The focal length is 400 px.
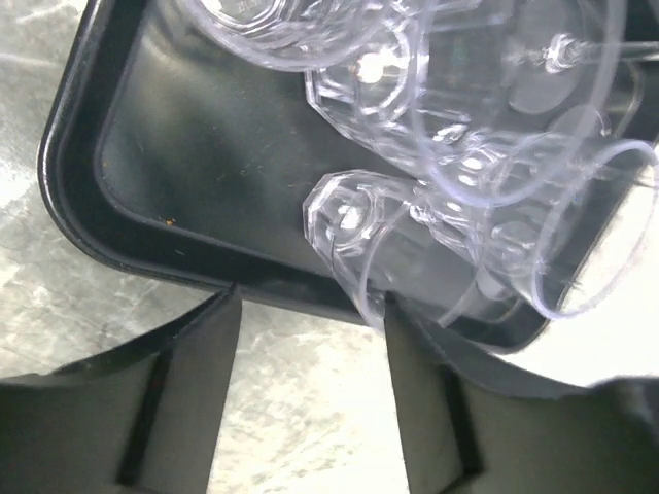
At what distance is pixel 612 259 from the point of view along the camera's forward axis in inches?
14.92

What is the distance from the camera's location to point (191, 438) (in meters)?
0.10

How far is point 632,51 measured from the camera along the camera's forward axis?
270 mm

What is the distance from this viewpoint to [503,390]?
62 millimetres

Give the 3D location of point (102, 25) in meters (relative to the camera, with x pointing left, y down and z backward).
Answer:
(0.069, -0.069, -0.122)

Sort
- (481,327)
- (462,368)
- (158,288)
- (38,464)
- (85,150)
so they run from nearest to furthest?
(38,464) → (462,368) → (85,150) → (158,288) → (481,327)

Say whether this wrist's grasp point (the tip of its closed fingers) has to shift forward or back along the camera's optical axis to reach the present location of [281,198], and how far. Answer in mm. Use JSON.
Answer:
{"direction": "forward", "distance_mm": 47}

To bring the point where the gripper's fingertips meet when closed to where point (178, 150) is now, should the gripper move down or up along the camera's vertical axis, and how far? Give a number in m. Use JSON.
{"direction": "up", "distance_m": 0.059}

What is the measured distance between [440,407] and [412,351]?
0.03m

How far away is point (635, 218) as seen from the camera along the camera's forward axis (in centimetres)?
36.8

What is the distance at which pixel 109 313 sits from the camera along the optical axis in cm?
18.0

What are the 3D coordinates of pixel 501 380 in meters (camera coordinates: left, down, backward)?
(-0.030, 0.023, -0.069)

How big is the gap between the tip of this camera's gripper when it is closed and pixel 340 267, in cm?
7.0

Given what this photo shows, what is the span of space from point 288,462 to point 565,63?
317 millimetres

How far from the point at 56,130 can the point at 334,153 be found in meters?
0.12

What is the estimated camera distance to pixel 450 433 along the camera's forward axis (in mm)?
76

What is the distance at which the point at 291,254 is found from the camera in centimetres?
21.0

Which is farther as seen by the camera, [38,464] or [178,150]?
[178,150]

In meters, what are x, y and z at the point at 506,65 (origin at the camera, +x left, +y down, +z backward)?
(-0.101, -0.105, -0.227)

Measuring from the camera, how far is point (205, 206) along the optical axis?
0.18 m

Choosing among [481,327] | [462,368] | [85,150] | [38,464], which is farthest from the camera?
[481,327]

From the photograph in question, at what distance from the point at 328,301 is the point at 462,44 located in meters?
0.15

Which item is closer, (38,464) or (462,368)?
(38,464)

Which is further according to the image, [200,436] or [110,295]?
[110,295]

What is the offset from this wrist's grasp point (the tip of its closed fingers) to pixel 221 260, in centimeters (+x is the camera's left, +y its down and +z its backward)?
(4.3, -1.2, -3.6)

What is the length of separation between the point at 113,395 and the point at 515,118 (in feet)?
0.84

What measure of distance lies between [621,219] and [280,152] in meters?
0.33
